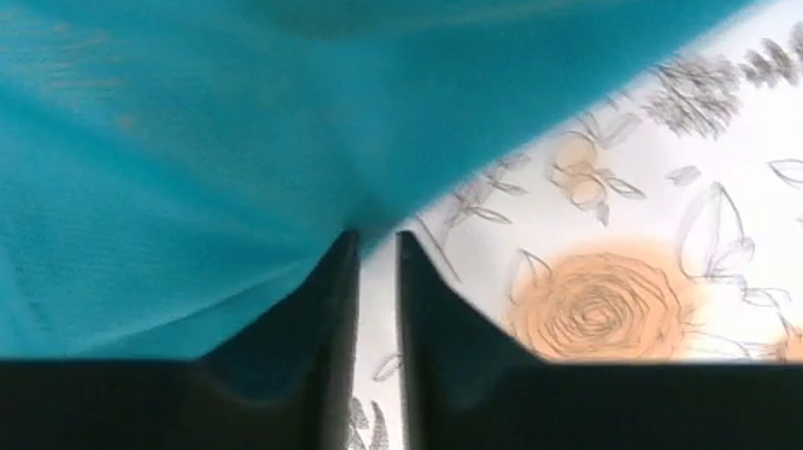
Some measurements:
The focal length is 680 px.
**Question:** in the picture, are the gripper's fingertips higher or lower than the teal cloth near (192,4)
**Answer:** lower

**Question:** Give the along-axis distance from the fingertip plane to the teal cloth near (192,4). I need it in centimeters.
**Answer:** about 3.5 cm

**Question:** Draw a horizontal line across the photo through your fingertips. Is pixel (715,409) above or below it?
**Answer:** below

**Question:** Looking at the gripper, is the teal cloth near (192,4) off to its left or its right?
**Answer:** left

